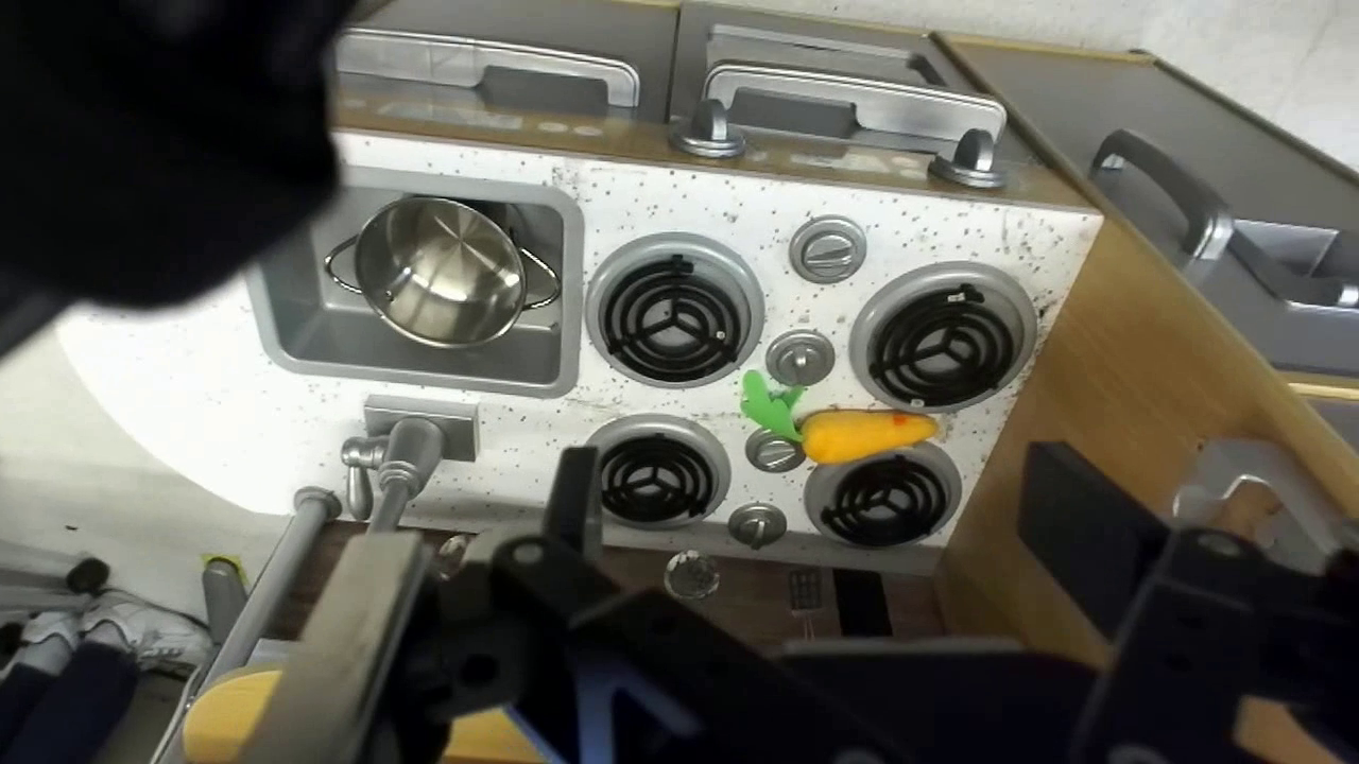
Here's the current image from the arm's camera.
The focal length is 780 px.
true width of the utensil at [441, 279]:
12 cm
